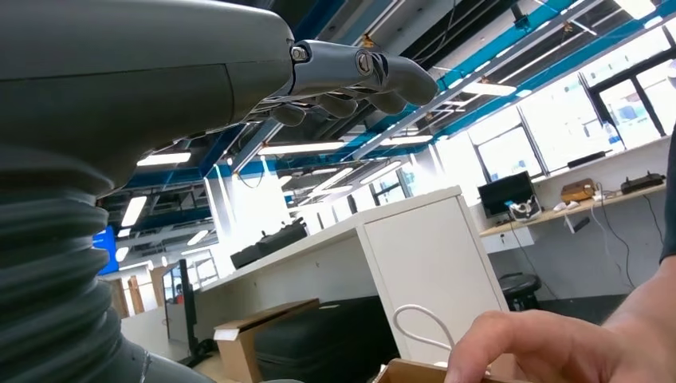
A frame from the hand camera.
Q: In this picture, how far from the camera is the surface at (x=560, y=337)?
Options: 7 inches | 12 inches
A: 7 inches
Q: In three-dimensional space, how far apart are the surface at (x=560, y=337) and the surface at (x=595, y=349)? Roughly is fine.
A: 1 inch.
Q: I'd like the distance from the camera to the surface at (x=535, y=334).
Options: 3 inches | 7 inches
A: 7 inches
Q: How far is the surface at (x=595, y=349) from me, looking through this camera?
Options: 7 inches | 4 inches
A: 7 inches
